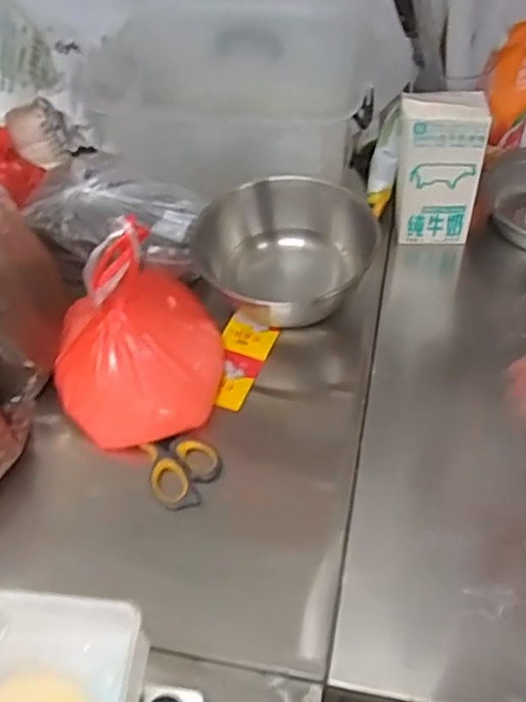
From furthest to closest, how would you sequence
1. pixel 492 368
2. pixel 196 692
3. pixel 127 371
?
pixel 492 368, pixel 127 371, pixel 196 692

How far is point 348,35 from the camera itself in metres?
0.878

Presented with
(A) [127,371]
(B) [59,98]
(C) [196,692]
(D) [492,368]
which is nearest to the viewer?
(C) [196,692]

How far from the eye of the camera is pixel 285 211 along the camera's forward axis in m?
0.855

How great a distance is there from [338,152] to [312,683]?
0.594 meters

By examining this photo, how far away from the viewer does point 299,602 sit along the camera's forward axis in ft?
2.620

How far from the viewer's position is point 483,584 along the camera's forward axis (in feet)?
1.997

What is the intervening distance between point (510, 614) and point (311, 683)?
7.45 inches

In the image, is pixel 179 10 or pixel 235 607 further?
pixel 179 10

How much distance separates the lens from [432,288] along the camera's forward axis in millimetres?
945

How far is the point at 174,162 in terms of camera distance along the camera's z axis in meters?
0.884

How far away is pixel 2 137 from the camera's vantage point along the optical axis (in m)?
0.906

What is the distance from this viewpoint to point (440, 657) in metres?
0.575

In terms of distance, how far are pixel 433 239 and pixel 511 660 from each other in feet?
1.714

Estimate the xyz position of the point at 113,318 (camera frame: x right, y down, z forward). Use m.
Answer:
(-0.157, -0.035, 0.697)

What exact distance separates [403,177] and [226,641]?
0.601 metres

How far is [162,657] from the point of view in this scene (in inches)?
23.17

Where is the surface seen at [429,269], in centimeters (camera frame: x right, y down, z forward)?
(23.8, -11.7, 92.0)

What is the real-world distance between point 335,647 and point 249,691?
8.1cm

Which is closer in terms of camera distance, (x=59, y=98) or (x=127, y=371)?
(x=127, y=371)

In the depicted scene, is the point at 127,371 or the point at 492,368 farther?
the point at 492,368

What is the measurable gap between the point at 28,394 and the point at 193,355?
7.49 inches

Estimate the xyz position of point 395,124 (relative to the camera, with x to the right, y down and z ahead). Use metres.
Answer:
(0.168, -0.287, 0.809)
